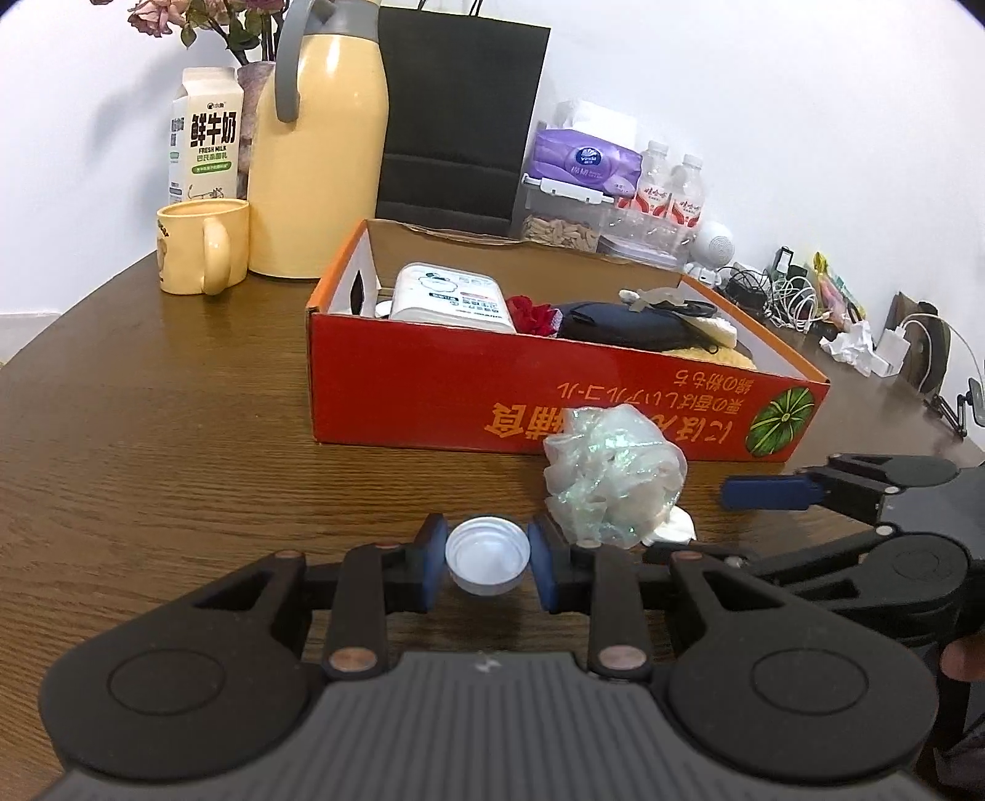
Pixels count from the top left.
### Would the claim 'the small white cap at pixel 488,556 sits to the left of the yellow thermos from the camera's view' be a mistake?
yes

### To move the view from the small white cap at pixel 488,556 over to the yellow mug, should the camera pan right or left?
left

### If someone viewed this photo upside down, would the yellow thermos look higher than the small white cap at pixel 488,556 to them?
no

